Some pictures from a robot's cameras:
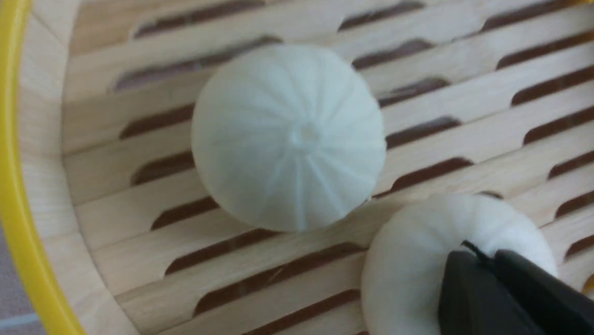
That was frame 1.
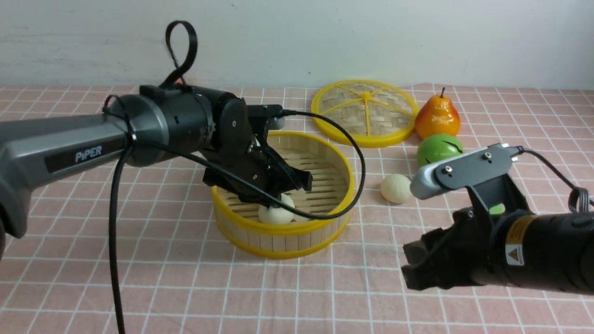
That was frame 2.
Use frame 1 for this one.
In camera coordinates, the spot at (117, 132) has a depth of 13 centimetres.
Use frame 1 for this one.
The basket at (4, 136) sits 9 centimetres from the camera.
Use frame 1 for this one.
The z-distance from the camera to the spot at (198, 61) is 14 centimetres.
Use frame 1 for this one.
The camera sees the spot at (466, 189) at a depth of 15 centimetres.
